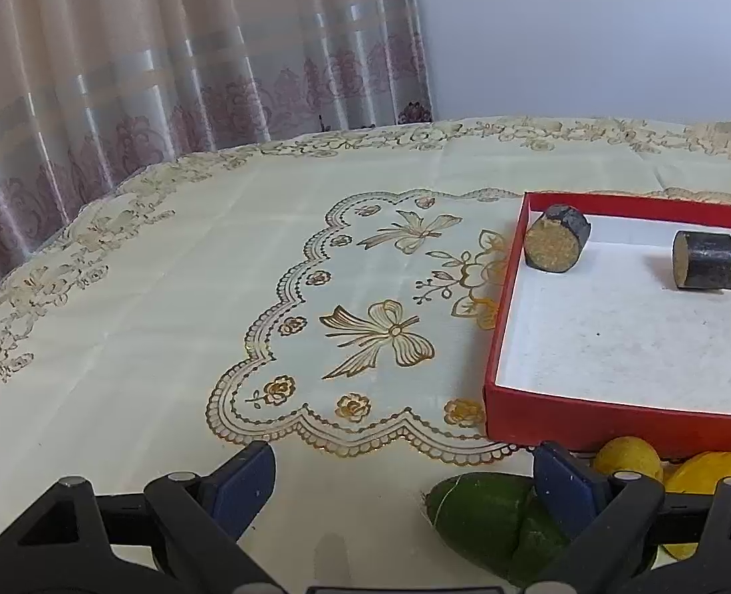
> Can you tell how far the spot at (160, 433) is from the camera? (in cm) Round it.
24 centimetres.
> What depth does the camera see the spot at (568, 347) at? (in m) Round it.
0.24 metres.
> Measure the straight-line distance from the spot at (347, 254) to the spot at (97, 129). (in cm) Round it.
67 centimetres.
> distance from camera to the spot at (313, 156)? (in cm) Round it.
56 centimetres.
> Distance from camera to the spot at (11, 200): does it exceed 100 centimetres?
No.
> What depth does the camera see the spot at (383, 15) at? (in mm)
1150 millimetres.
